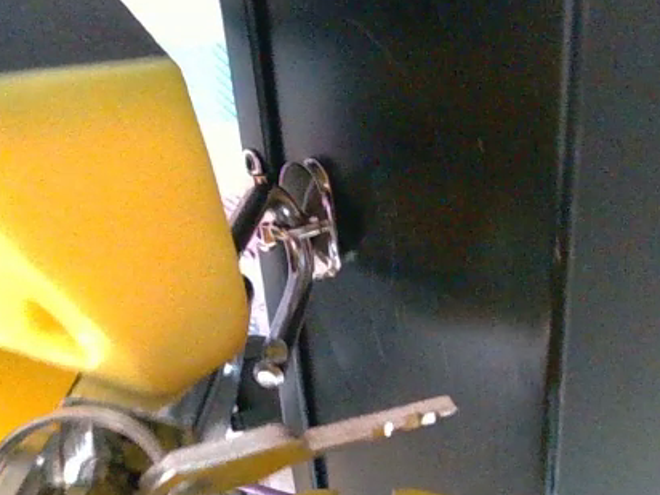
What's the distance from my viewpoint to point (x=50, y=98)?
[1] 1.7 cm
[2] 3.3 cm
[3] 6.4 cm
[3] 6.4 cm
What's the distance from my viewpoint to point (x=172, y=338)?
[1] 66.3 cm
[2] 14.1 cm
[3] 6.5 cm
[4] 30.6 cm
[3] 6.5 cm
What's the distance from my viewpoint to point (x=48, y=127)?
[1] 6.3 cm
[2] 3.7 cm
[1] 6.3 cm
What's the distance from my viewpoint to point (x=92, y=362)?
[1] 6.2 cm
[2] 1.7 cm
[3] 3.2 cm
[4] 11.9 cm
[1] 6.2 cm
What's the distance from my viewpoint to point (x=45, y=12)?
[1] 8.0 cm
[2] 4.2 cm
[1] 8.0 cm
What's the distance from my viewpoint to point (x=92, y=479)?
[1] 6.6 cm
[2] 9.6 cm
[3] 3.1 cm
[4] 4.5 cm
[1] 6.6 cm
